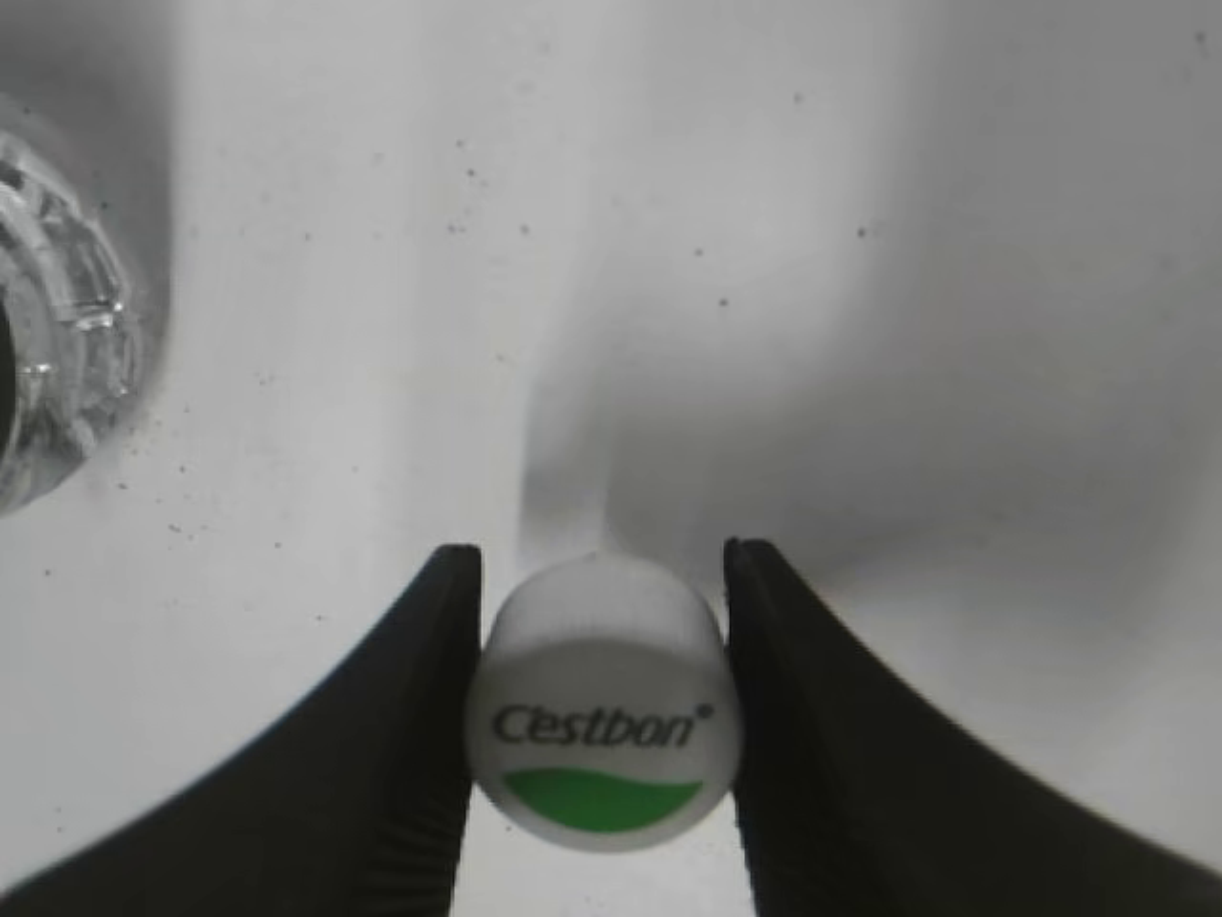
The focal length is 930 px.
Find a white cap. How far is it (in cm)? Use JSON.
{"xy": [602, 717], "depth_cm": 9.8}
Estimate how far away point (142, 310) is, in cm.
15.2
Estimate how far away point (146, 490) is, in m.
0.163
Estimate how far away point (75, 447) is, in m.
0.146
